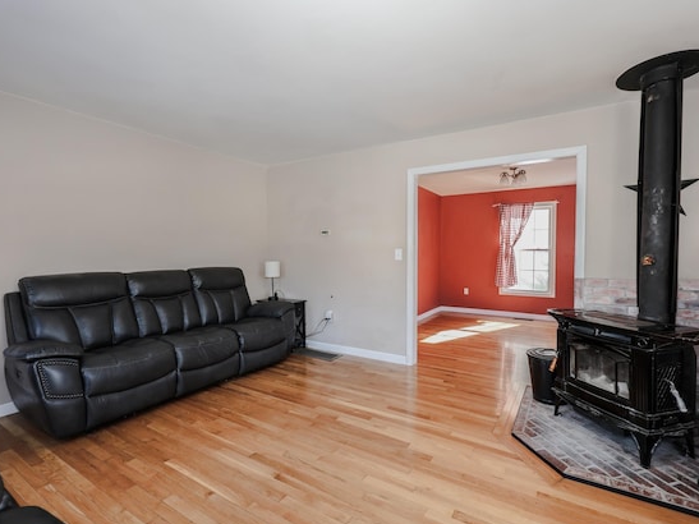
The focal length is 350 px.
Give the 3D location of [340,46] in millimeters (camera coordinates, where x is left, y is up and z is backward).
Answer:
(45, 1253, -2028)

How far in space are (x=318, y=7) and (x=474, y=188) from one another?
5053 mm

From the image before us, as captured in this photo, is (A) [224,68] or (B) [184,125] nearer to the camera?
(A) [224,68]

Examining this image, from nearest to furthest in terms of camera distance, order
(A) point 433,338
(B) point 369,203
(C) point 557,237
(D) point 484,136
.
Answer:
(D) point 484,136, (B) point 369,203, (A) point 433,338, (C) point 557,237

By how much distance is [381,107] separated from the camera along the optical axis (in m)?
2.89

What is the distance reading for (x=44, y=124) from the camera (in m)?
3.05

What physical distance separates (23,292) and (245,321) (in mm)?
1721

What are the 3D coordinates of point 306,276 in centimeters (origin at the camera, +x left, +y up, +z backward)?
(56, -20, -467)

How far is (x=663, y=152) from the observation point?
199 centimetres

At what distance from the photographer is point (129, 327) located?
10.4 feet

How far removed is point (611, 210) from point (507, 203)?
11.9 feet

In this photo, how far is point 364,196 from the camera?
13.5 ft

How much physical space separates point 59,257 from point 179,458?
7.01 feet

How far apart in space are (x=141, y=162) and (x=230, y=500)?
3.27 meters

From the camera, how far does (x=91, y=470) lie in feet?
6.88

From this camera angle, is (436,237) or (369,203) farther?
(436,237)

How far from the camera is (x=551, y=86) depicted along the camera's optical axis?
242cm

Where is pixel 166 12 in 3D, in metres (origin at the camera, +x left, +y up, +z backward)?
(0.90, 1.24, -1.79)

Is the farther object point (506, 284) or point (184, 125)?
point (506, 284)

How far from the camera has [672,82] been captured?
199 cm

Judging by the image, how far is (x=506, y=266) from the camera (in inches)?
246

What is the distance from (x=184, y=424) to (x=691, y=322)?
3781mm

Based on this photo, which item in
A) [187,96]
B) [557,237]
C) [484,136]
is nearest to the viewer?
[187,96]
